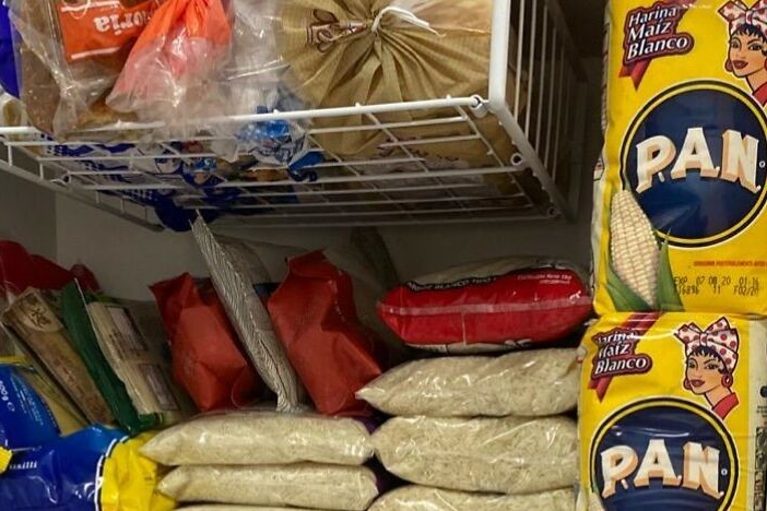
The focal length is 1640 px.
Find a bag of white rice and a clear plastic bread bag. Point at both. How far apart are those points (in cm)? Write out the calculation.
Bag of white rice: at (261, 441), depth ≈ 97.8 cm
Clear plastic bread bag: at (355, 16), depth ≈ 84.1 cm
Gap in the image plane ≈ 24.8 cm
Depth gap = 97.8 - 84.1 = 13.7 cm
Total distance = √(gap in the image plane² + depth gap²) = √(24.8² + 13.7²) = 28.3 cm
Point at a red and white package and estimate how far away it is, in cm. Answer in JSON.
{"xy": [490, 306], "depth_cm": 96.7}
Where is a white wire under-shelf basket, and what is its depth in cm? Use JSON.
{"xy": [329, 189], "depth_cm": 103.1}
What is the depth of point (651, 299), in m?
0.86
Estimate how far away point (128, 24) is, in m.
0.87
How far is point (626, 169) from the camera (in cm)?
87.6
